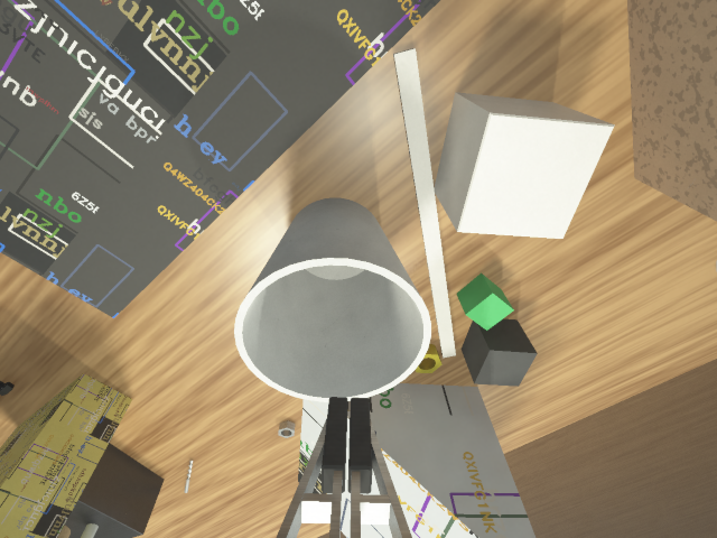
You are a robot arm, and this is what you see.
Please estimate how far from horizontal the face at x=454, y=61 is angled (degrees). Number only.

0

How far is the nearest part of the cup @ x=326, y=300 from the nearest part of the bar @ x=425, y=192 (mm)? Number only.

22

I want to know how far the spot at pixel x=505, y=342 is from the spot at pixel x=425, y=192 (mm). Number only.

112

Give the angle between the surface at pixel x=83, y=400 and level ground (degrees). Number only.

90

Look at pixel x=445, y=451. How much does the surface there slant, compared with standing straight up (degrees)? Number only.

0

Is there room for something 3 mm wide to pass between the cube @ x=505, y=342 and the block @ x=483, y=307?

yes

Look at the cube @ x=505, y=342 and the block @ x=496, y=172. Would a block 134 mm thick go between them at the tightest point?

no

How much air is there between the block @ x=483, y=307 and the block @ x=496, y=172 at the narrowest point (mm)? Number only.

51

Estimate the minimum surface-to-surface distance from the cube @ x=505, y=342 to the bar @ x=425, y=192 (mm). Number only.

5

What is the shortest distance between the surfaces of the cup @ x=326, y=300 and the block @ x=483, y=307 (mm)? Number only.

56

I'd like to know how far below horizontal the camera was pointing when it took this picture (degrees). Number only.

56

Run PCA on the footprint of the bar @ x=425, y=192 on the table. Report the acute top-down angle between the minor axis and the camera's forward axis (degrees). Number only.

76

